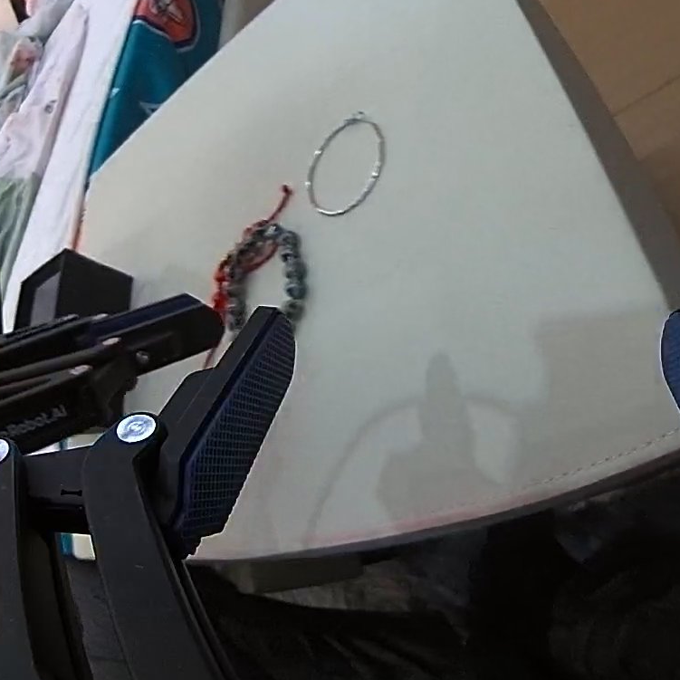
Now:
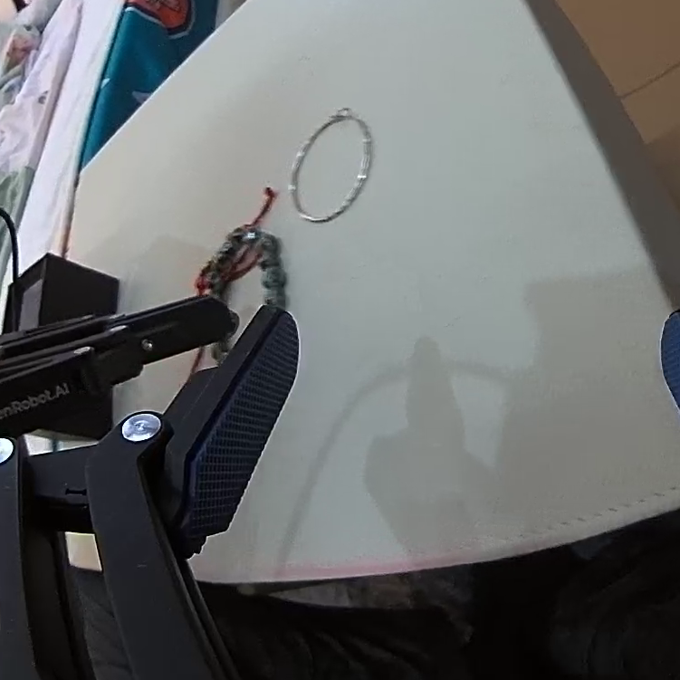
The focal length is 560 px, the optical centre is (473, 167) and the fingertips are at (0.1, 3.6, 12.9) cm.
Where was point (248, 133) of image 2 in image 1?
[261, 140]
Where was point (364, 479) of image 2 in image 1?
[379, 464]
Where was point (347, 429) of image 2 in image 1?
[361, 416]
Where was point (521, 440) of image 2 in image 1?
[527, 427]
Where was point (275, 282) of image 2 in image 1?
[295, 272]
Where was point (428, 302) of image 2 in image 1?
[439, 296]
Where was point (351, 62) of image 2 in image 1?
[365, 72]
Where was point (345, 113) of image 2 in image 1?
[359, 117]
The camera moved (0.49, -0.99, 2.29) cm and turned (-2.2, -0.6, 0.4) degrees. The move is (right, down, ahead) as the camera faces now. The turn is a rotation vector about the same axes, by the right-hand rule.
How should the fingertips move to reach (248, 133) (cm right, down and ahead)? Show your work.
Match in image 1: (261, 140)
Lens distortion: too large to triangulate
Depth by eye: about 29.9 cm
Right of the camera: about -12.8 cm
Down from the camera: about -1.9 cm
Offset = (right, down, depth) - fingertips = (-12.8, -1.9, 29.9) - (0.1, 3.6, 12.9) = (-12.9, -5.5, 17.0) cm
Between the fingers? no
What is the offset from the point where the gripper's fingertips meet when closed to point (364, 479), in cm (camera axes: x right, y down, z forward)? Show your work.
Match in image 1: (379, 464)
Lens distortion: too large to triangulate
Depth by eye: about 17.2 cm
Right of the camera: about -3.9 cm
Down from the camera: about 11.0 cm
Offset = (right, down, depth) - fingertips = (-3.9, 11.0, 17.2) - (0.1, 3.6, 12.9) = (-4.0, 7.4, 4.3) cm
Between the fingers? no
